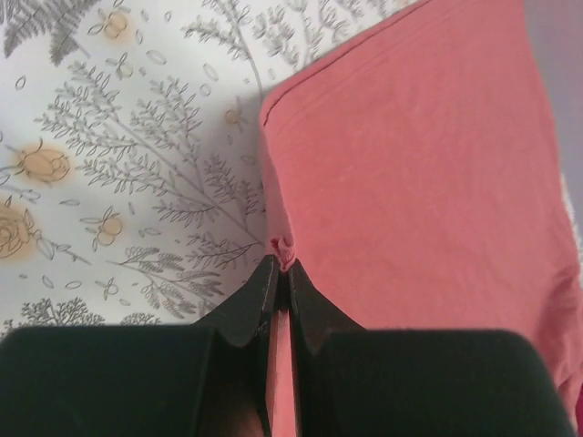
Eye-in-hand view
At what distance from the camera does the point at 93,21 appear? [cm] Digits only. 18.1
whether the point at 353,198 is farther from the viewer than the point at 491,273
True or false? False
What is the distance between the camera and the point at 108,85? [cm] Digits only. 18.8
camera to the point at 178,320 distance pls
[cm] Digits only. 22.7
